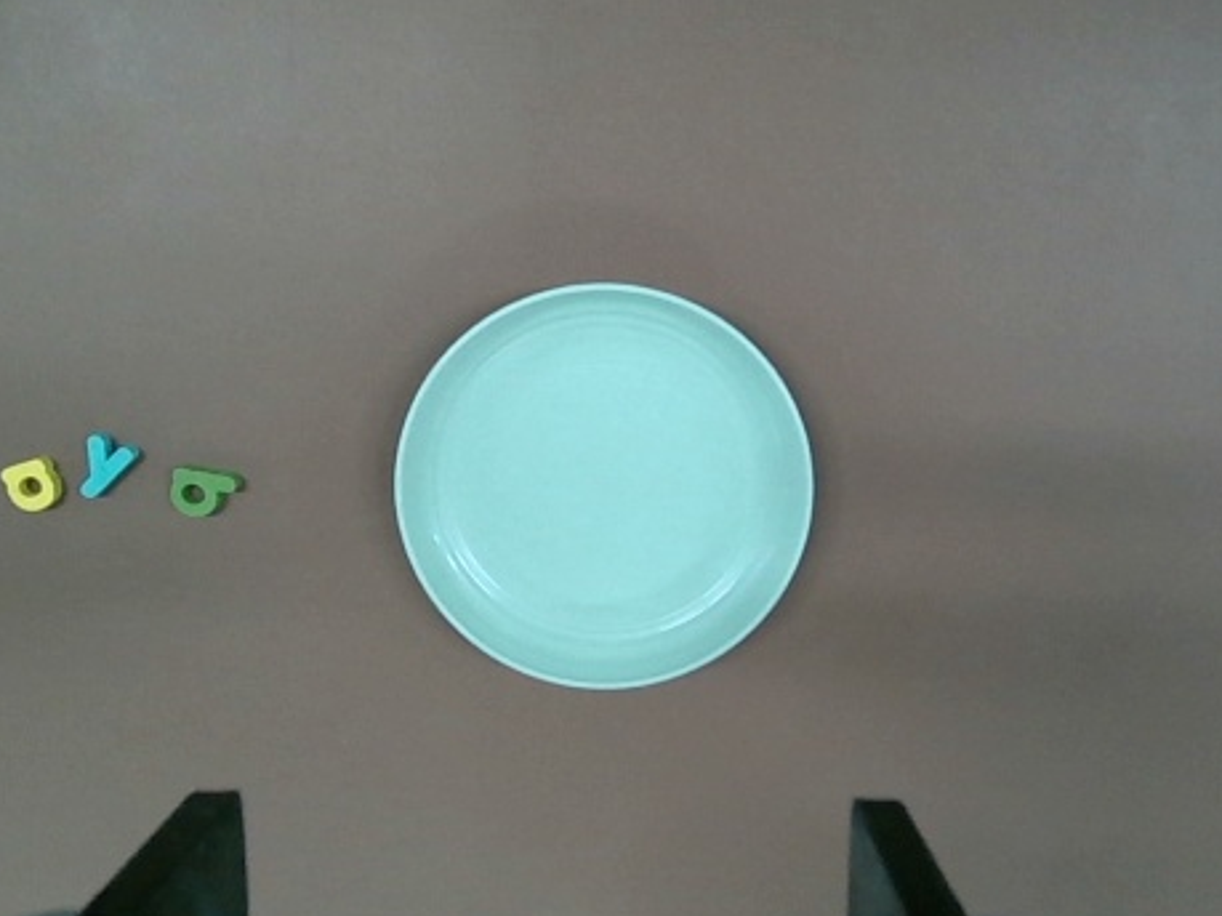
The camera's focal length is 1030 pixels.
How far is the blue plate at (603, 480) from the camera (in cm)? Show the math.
True span ≈ 19.7 cm
Edges: (395, 487), (810, 487)
Span in pixels = 810 - 395 = 415 px
Distance from the camera = focal length * true span / span in pixels = 1030 * 19.7 / 415 = 48.9 cm
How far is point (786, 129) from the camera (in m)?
0.478
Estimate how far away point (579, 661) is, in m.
0.520
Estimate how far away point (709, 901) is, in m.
0.565
